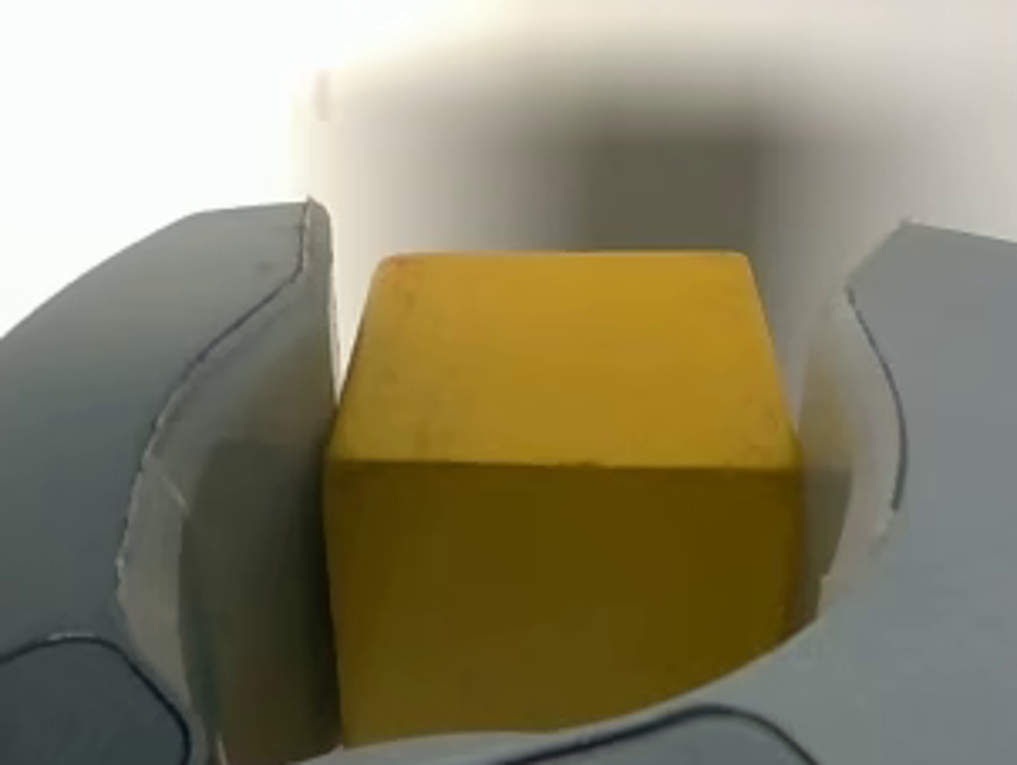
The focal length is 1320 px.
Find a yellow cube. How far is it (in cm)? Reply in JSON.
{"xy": [564, 463], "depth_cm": 10.6}
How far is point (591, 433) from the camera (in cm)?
10.9
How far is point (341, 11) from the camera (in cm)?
22.8
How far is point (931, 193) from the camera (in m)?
0.230
